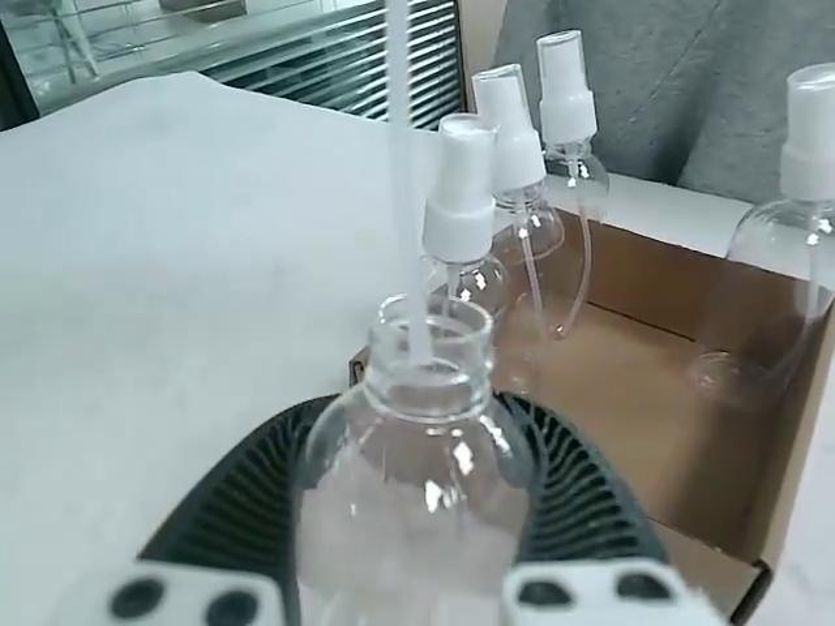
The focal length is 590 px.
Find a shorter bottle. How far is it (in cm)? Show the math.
Position in the image: (462, 268)
Edges: (424, 221), (493, 216)
Size in pixels = √((493 - 424)² + (221 - 216)²) = 69 px
True size ≈ 2.2 cm
Depth = focal length · true size / size in pixels = 590 · 2.2 / 69 = 18.8 cm
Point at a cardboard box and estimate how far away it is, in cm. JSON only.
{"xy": [711, 472], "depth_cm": 24.9}
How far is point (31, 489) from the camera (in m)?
0.250
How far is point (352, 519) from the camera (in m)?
0.103
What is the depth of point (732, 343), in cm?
27.9
